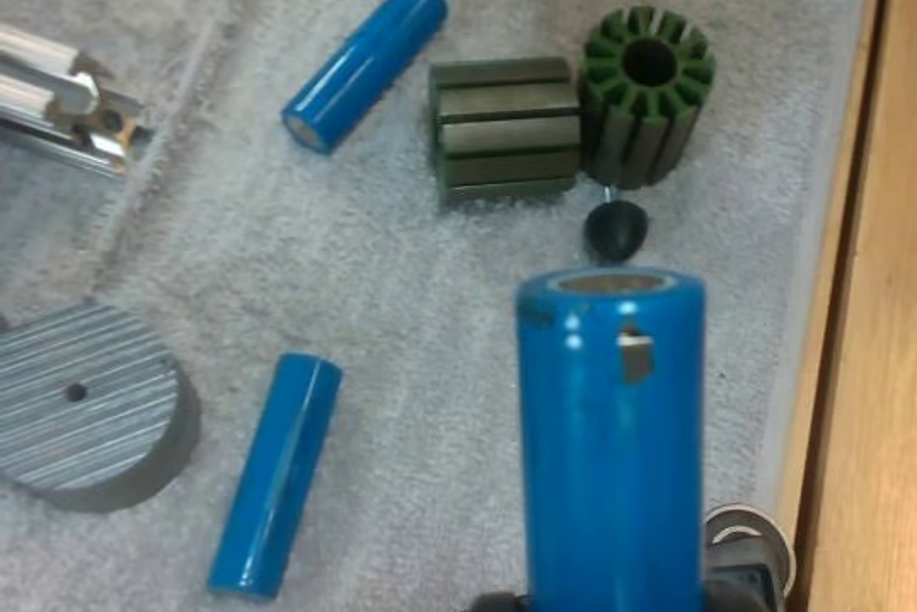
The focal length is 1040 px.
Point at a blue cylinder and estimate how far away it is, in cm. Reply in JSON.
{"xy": [611, 340], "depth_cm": 8.0}
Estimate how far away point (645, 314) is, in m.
0.080
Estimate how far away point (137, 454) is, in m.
0.262
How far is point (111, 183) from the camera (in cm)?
31.4
